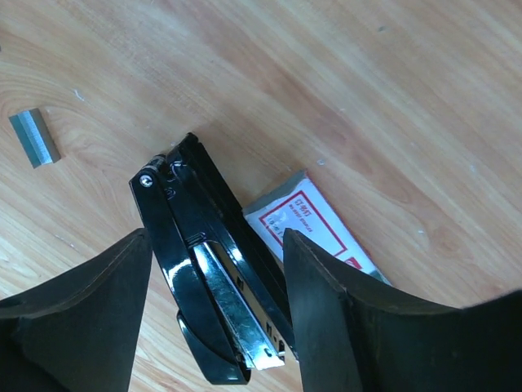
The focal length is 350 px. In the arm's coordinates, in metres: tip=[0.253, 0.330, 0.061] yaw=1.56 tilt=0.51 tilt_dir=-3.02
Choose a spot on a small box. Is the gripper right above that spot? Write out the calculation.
Small box: pixel (293, 208)
Where the gripper would land: (207, 217)
Gap right in the picture ≈ 0.042 m
Gap up in the picture ≈ -0.002 m
Picture right, in the arm's axes = (cos(yaw), sin(yaw)) = (cos(1.56), sin(1.56)) = (0.011, 1.000)
Picture up, in the arm's axes = (-sin(yaw), cos(yaw)) = (-1.000, 0.011)
Move = gap right × picture right + gap up × picture up = 0.042 × (0.011, 1.000) + (-0.002) × (-1.000, 0.011) = (0.002, 0.042) m
New position = tip + move = (0.253, 0.330) + (0.002, 0.042) = (0.255, 0.372) m
Length of the move = √(0.002² + 0.042²) = 0.042 m
Lined up (within 0.02 m)? 0.042 ≥ 0.02, so no
